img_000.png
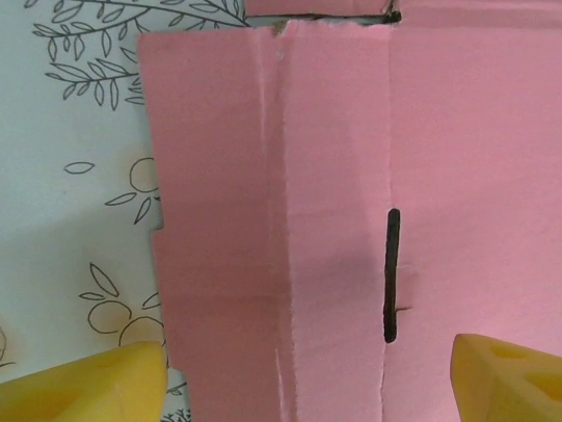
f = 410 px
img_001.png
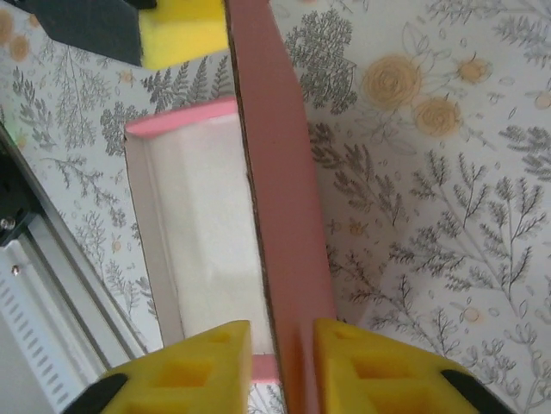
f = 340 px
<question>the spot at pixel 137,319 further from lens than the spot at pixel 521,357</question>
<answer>Yes.</answer>
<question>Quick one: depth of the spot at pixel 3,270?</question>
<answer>0.366m.</answer>
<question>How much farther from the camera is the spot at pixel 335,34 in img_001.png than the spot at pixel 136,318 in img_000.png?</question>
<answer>0.157m.</answer>
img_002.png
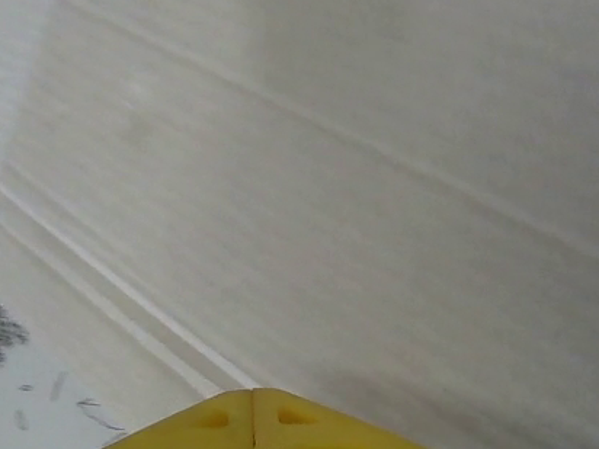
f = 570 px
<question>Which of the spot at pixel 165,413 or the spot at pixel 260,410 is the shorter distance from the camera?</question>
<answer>The spot at pixel 260,410.</answer>
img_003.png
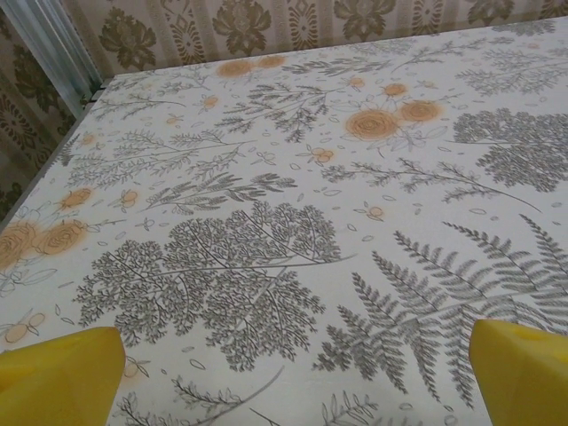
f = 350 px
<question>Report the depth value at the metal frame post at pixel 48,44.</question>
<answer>0.393m.</answer>
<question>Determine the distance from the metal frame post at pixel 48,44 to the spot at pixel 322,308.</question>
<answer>0.437m.</answer>
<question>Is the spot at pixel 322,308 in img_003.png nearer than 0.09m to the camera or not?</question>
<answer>No.</answer>
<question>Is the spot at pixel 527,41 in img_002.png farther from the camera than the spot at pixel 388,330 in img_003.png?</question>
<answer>No.</answer>
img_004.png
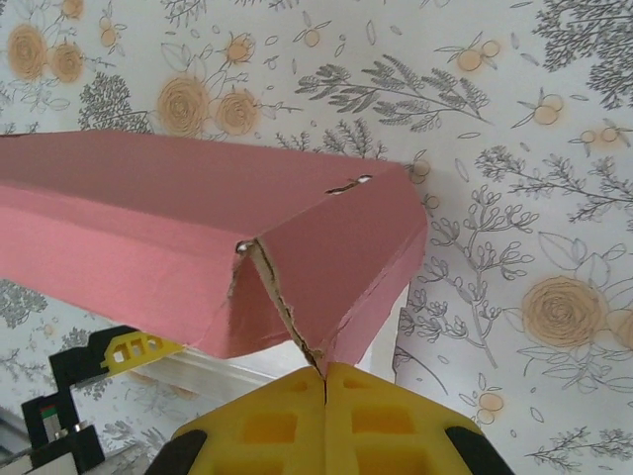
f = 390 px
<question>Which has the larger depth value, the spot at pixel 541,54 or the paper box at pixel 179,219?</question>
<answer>The spot at pixel 541,54.</answer>
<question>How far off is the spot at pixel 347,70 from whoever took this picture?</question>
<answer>0.221m.</answer>
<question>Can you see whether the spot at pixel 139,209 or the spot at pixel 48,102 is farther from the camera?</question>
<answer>The spot at pixel 48,102.</answer>
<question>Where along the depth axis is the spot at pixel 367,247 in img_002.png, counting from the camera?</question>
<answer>0.109m.</answer>
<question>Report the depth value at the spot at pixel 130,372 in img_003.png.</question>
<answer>0.167m.</answer>
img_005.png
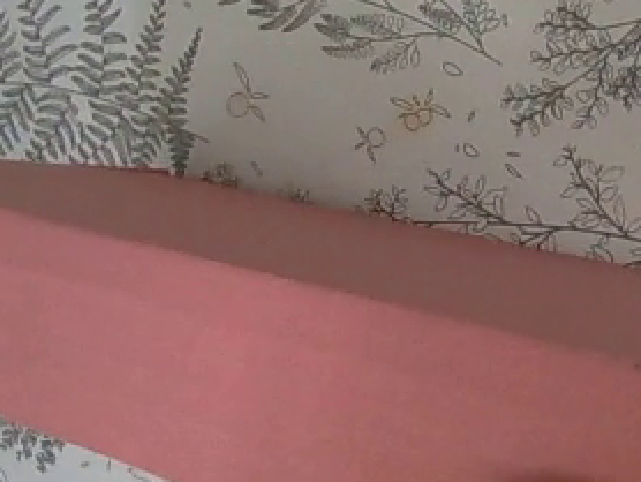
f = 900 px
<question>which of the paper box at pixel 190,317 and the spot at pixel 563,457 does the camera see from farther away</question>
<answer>The paper box at pixel 190,317.</answer>
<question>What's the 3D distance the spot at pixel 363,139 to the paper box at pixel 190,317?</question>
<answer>0.148m.</answer>
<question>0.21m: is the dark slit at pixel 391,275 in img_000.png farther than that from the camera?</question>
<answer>No.</answer>
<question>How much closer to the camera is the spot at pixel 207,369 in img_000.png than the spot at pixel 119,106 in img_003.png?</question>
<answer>0.247m.</answer>
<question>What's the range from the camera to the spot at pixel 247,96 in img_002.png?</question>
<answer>0.118m.</answer>
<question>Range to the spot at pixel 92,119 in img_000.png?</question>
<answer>0.091m.</answer>
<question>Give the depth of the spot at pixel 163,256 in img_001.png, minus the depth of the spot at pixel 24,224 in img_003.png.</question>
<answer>0.053m.</answer>
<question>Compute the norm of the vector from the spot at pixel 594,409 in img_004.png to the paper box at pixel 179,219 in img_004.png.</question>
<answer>0.239m.</answer>
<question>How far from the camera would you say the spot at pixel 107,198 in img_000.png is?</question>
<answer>0.096m.</answer>
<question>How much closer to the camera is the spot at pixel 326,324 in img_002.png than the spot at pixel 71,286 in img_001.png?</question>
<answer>0.224m.</answer>
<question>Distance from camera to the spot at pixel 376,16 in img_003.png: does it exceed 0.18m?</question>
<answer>Yes.</answer>
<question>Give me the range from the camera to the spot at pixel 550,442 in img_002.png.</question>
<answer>0.097m.</answer>
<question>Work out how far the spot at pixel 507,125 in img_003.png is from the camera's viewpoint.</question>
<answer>0.252m.</answer>
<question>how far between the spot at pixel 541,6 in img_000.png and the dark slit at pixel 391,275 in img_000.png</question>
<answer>0.083m.</answer>
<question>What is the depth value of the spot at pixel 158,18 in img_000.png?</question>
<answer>0.089m.</answer>
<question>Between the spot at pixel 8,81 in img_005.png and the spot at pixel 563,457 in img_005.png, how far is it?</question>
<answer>0.305m.</answer>
